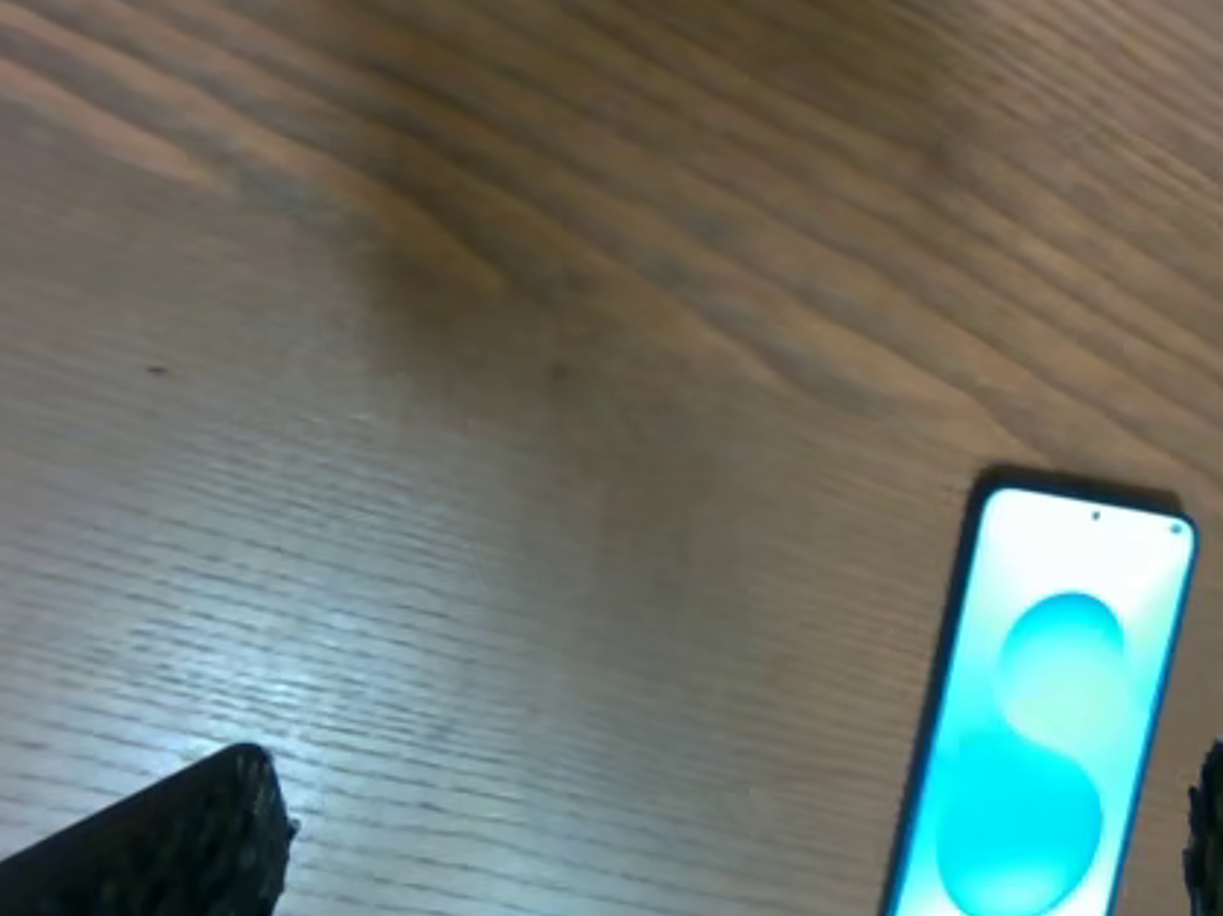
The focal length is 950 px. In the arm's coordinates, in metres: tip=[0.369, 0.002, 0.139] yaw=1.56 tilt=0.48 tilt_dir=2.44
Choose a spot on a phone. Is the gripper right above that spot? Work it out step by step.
Phone: pixel (1078, 551)
Going straight down, the gripper lands at: (563, 560)
Gap right in the image: about 0.142 m
Gap up in the image: about -0.001 m
Image right, in the arm's axes = (cos(yaw), sin(yaw)) = (cos(1.56), sin(1.56)) = (0.011, 1.000)
Image up, in the arm's axes = (-sin(yaw), cos(yaw)) = (-1.000, 0.011)
Move = gap right * image right + gap up * image up = 0.142 * (0.011, 1.000) + (-0.001) * (-1.000, 0.011) = (0.003, 0.142) m
Target = tip + move = (0.369, 0.002) + (0.003, 0.142) = (0.372, 0.144) m
Distance to move = sqrt(0.003^2 + 0.142^2) = 0.142 m
Lined up (within 0.02 m)? 0.142 >= 0.02, so no
